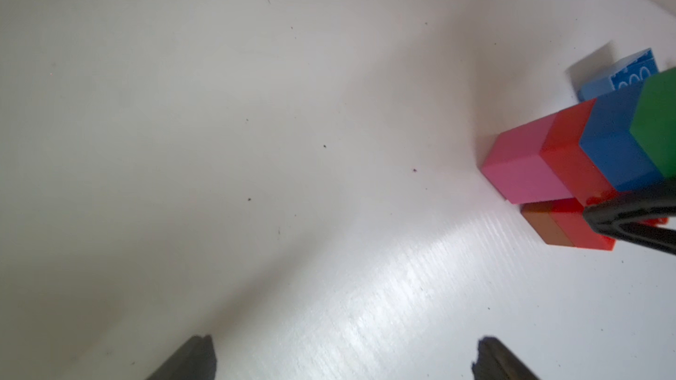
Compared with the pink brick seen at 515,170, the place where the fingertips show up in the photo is lower.
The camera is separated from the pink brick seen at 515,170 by 18 cm.
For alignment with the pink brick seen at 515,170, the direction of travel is right.
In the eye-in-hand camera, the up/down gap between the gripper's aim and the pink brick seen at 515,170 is 1 cm up.
